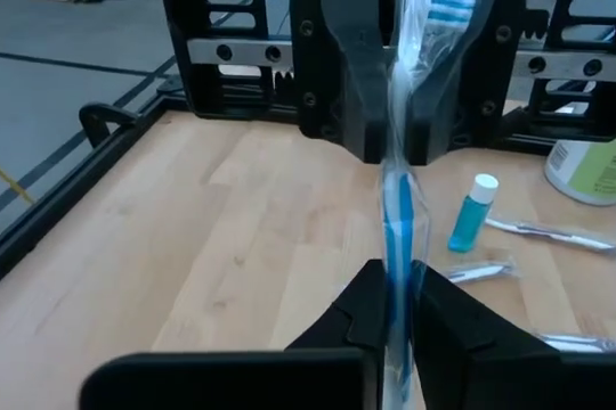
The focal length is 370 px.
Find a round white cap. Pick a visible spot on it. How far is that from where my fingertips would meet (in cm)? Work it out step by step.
Where the fingertips would meet: pixel (394, 273), depth: about 11.0 cm
Round white cap: pixel (485, 187), depth: about 34.5 cm
Ahead = object depth - fingertip depth = 34.5 - 11.0 = 23.5 cm
Right of the fingertips: about 10.7 cm
Down from the fingertips: about -3.9 cm
Straight-line distance = sqrt(ahead^2 + right^2 + down^2) = sqrt(23.5^2 + 10.7^2 + (-3.9)^2) = 26.1 cm
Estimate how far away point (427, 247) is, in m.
0.400
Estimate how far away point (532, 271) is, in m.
0.388
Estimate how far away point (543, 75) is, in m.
0.137
